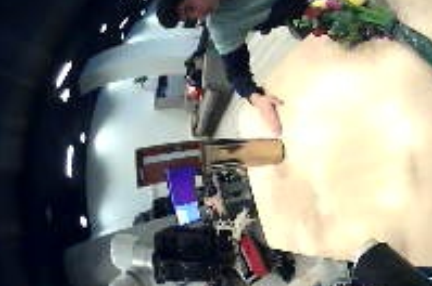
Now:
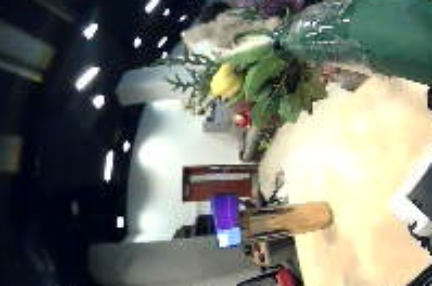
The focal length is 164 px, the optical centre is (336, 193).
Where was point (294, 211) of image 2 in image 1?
[245, 143]
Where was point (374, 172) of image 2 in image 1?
[318, 102]
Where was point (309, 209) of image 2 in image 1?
[261, 144]
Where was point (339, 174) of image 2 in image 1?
[289, 113]
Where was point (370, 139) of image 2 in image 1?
[314, 76]
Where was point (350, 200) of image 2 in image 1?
[299, 133]
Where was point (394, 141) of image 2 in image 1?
[334, 74]
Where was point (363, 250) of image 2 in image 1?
[313, 176]
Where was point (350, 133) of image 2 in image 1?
[298, 75]
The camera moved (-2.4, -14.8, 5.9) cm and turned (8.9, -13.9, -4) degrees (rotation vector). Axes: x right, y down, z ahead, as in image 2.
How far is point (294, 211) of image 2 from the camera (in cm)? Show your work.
Match in image 1: (245, 143)
Lens distortion: too large to triangulate
Estimated depth ≈ 48.4 cm
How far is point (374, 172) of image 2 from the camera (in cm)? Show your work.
Match in image 1: (318, 102)
Lens distortion: too large to triangulate
Estimated depth ≈ 44.4 cm
